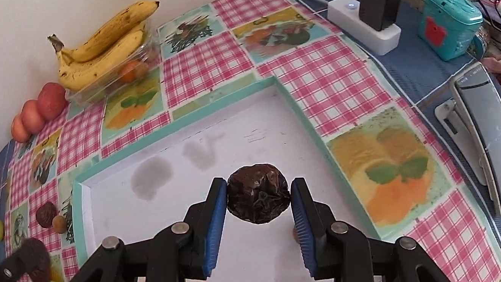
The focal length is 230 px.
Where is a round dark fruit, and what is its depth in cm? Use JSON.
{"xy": [259, 199], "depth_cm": 10.7}
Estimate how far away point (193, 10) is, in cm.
42.2
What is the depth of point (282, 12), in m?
0.361
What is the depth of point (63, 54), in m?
0.287
